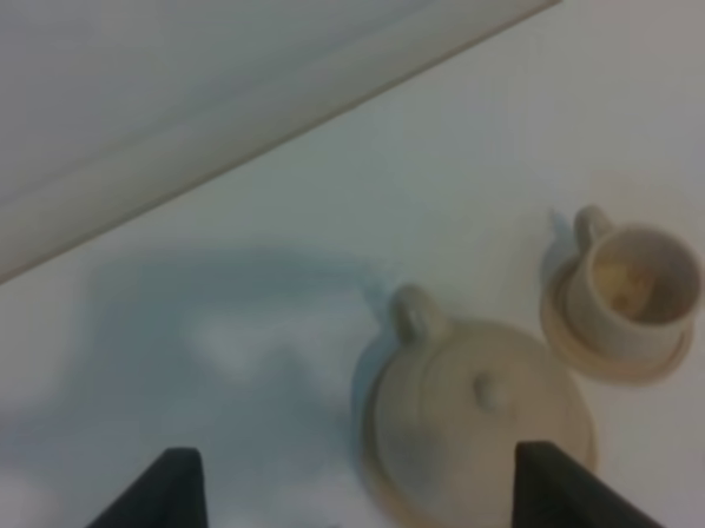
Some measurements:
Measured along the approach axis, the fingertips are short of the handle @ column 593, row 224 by 25.2 cm.
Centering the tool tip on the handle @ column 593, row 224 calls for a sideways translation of 13.2 cm to the right.
